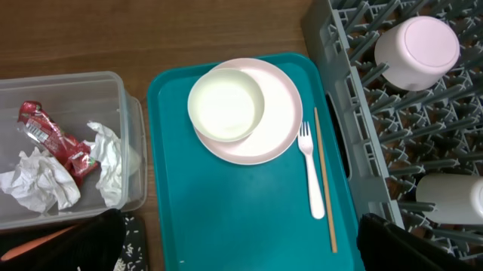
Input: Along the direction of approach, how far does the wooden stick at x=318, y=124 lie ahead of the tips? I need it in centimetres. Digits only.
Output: 32.1
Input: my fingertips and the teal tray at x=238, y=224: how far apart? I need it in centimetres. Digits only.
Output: 31.3
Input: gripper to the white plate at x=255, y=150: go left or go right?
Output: right
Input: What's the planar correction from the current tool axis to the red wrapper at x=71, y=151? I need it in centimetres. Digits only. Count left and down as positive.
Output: 25.5, 10.8
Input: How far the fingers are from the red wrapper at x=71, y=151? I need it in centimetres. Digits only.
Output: 36.9
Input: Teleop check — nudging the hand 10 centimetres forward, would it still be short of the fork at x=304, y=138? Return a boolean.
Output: True
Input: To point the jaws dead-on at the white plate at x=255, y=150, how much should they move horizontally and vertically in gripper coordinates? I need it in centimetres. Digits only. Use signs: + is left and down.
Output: -2.2, 12.9
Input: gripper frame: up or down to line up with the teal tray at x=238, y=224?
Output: down
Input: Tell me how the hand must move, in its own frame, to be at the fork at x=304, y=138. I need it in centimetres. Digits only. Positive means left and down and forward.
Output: -10.5, 11.5, 30.2
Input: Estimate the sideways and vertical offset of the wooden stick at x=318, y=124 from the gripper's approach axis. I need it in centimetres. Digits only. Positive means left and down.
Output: -13.2, 9.7
